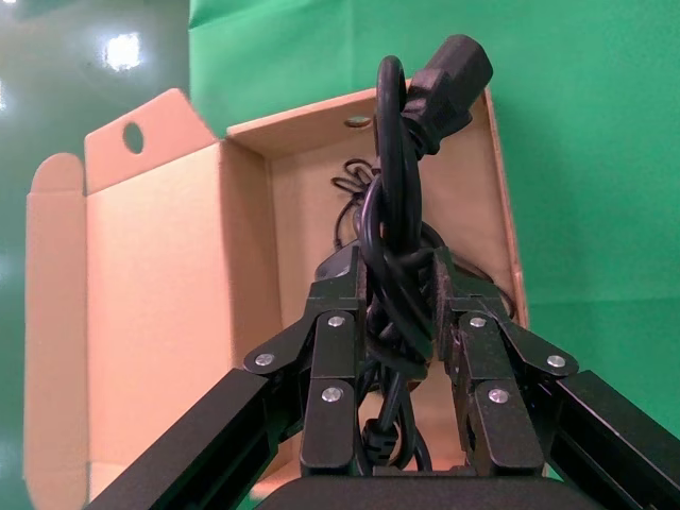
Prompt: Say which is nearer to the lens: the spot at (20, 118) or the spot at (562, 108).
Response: the spot at (562, 108)

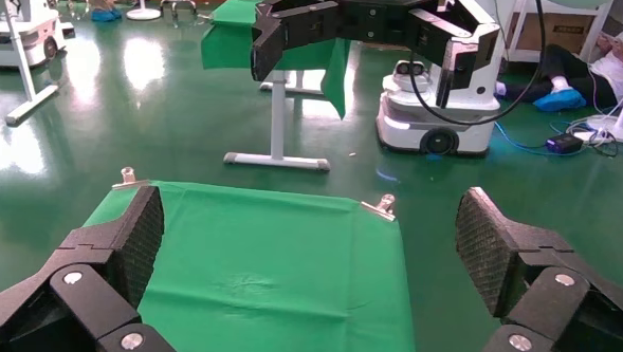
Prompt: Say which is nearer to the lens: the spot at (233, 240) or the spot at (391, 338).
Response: the spot at (391, 338)

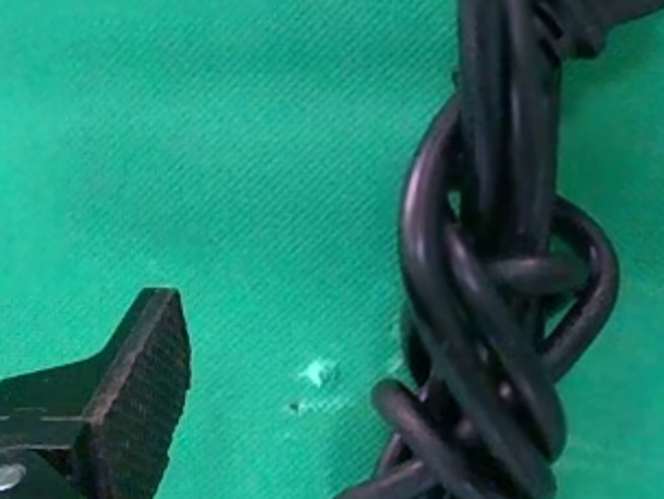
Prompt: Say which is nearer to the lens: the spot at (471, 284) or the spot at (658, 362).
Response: the spot at (471, 284)

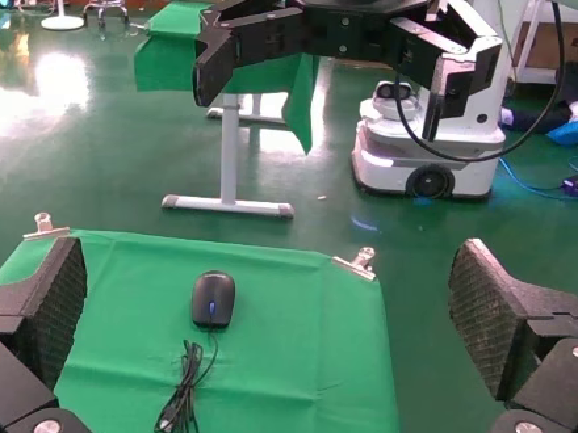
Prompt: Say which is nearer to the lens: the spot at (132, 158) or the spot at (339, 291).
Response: the spot at (339, 291)

